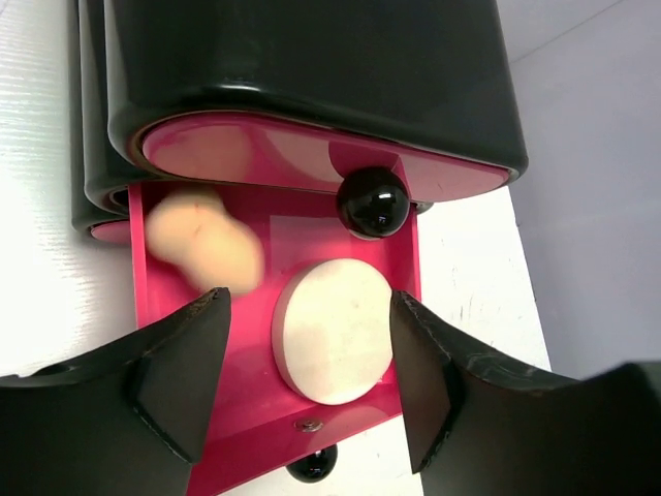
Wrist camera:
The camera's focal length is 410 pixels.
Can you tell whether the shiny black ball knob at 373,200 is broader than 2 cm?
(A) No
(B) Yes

B

